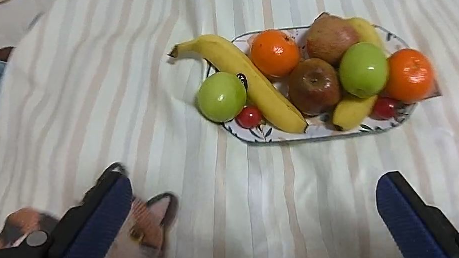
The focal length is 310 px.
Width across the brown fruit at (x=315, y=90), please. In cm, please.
6.0 centimetres
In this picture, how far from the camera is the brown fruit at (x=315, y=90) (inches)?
12.9 inches
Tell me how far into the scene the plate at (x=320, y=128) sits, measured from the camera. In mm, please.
344 millimetres
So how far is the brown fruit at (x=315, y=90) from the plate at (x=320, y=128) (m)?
0.049 metres
